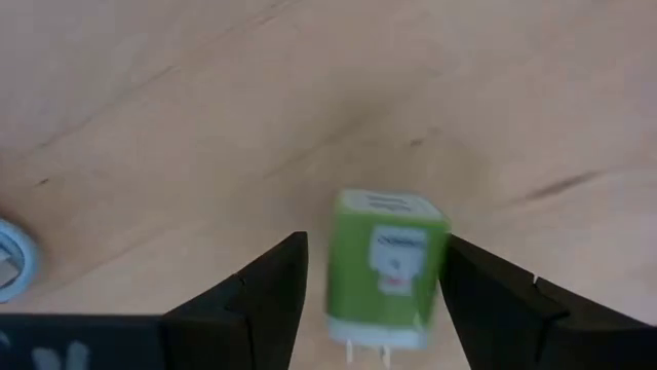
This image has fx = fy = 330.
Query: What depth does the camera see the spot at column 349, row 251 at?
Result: 8.3 cm
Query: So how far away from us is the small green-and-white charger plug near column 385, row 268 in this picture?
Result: 8.3 cm
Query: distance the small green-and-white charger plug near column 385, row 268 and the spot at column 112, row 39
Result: 10.2 cm
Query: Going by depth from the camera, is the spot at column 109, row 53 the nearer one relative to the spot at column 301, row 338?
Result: yes
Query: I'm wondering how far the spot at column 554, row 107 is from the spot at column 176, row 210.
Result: 12.6 cm
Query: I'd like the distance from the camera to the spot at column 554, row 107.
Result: 10.4 cm
